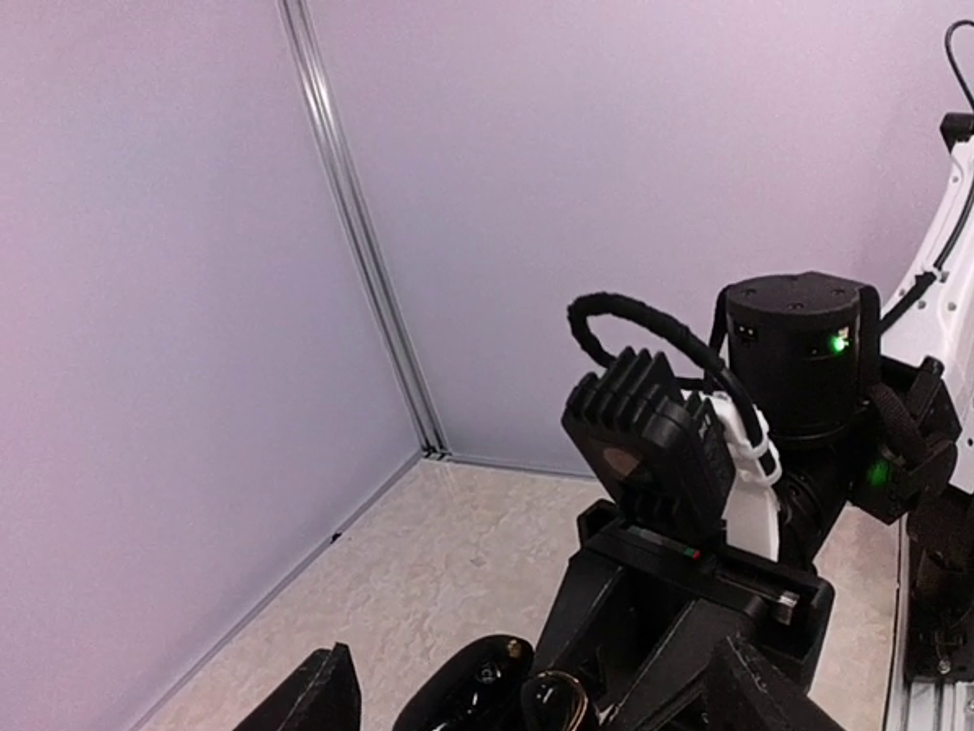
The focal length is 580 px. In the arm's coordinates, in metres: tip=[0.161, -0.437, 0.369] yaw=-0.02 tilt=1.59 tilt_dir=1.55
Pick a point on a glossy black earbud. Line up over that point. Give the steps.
Glossy black earbud: pixel (465, 699)
Spot straight below the gripper: below the image
Error right in the image ≈ -0.028 m
Error up in the image ≈ 0.025 m
Image right, in the arm's axes = (cos(yaw), sin(yaw)) = (cos(-0.02), sin(-0.02)) = (1.000, -0.020)
Image up, in the arm's axes = (-sin(yaw), cos(yaw)) = (0.020, 1.000)
Move = error right × image right + error up × image up = -0.028 × (1.000, -0.020) + 0.025 × (0.020, 1.000) = (-0.028, 0.026) m
Goal = tip + move = (0.161, -0.437) + (-0.028, 0.026) = (0.133, -0.411) m
Length of the move = √((-0.028)² + 0.026²) = 0.038 m
Lined up to begin with (within 0.02 m)? 0.038 ≥ 0.02, so no
